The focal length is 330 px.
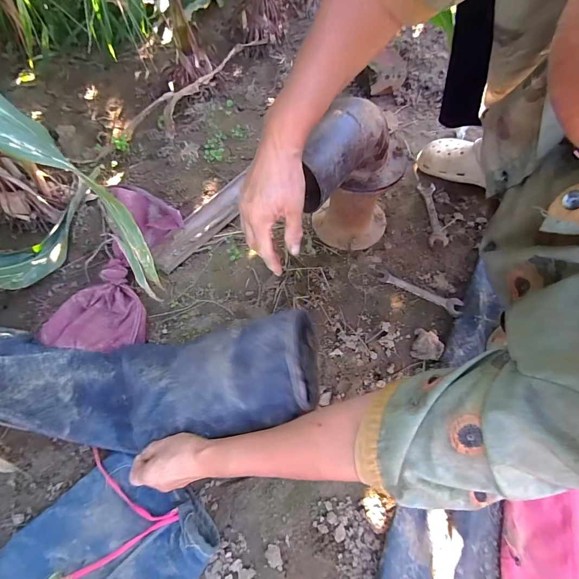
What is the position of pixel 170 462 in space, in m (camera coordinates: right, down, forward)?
(-0.139, 0.202, 0.387)

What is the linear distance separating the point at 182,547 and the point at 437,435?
1.208 feet

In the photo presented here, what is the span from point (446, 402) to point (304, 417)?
0.155m

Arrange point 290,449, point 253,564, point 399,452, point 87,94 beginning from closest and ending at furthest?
point 399,452 < point 290,449 < point 253,564 < point 87,94

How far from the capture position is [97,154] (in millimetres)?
852

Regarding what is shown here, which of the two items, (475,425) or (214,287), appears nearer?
(475,425)

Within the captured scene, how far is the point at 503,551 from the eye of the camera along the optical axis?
0.418m

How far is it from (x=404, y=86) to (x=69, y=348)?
3.225 ft

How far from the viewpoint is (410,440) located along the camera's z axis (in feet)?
0.871

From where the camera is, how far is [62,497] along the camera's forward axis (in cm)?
46.4

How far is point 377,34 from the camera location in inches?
12.29

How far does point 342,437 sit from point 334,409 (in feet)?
0.135

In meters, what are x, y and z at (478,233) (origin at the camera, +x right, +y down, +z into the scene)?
(0.385, -0.113, 0.673)

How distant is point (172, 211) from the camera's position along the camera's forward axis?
619 millimetres

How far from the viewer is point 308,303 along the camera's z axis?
597 millimetres

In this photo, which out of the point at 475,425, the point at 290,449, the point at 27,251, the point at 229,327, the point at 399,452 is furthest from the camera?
the point at 27,251

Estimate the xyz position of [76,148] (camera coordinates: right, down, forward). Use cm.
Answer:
(-54.4, -36.0, 84.6)

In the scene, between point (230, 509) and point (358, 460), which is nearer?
point (358, 460)

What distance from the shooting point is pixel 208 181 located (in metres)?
0.762

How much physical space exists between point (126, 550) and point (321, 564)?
254 mm

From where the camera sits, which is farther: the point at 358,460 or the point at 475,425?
the point at 358,460

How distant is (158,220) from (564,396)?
2.047ft

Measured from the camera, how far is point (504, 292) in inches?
11.54
